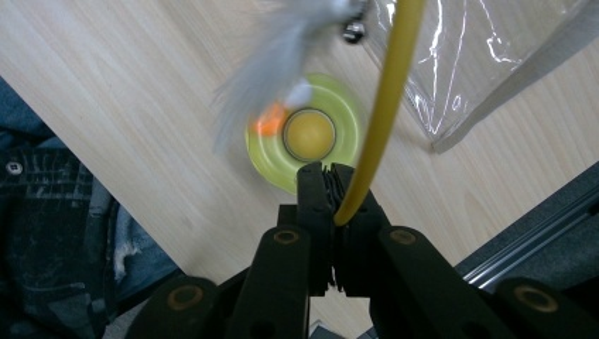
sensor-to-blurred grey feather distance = 248 mm.
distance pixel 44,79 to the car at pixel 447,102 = Not in frame.
